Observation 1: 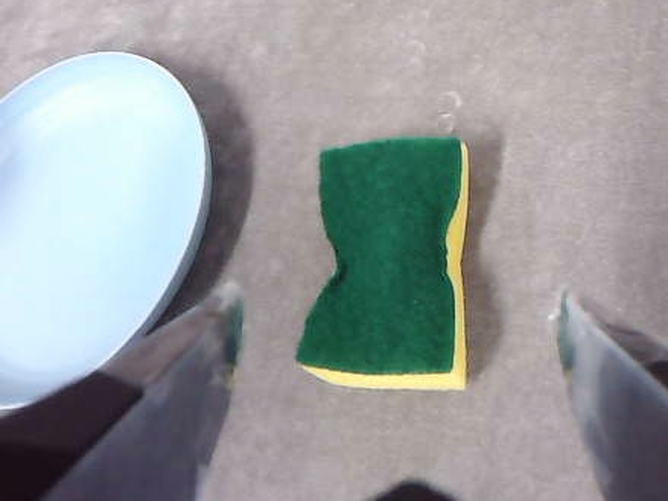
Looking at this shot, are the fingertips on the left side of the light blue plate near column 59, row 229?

No.

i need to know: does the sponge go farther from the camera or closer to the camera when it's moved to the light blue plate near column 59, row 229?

Farther.

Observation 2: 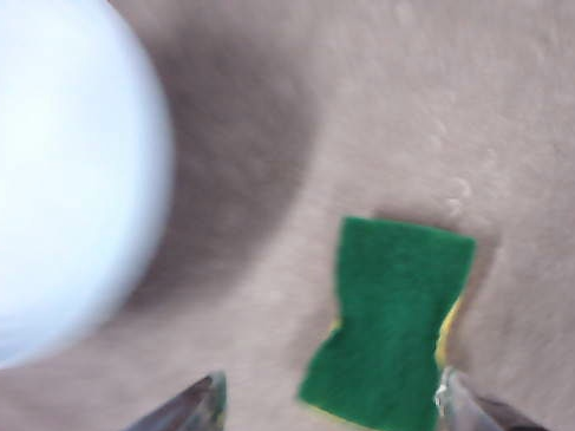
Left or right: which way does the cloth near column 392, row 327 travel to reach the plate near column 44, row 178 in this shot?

Left.

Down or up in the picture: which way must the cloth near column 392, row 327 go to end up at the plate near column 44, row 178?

Up.

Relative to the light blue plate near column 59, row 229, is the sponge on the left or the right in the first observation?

Right.

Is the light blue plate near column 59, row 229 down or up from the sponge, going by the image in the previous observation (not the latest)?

Up.

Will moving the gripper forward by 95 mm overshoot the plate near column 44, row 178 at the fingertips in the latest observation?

No.

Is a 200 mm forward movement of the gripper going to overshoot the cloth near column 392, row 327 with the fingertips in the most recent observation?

Yes.

